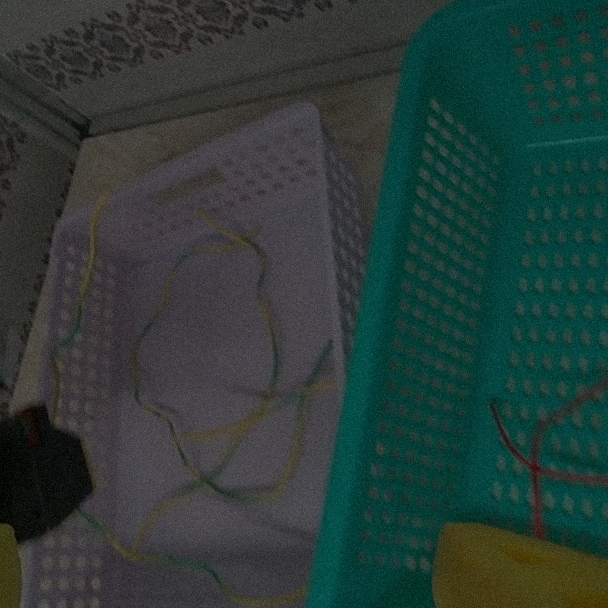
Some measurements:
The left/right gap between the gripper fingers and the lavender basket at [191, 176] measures 0.9 inches left.
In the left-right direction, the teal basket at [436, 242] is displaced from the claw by 4.6 inches right.
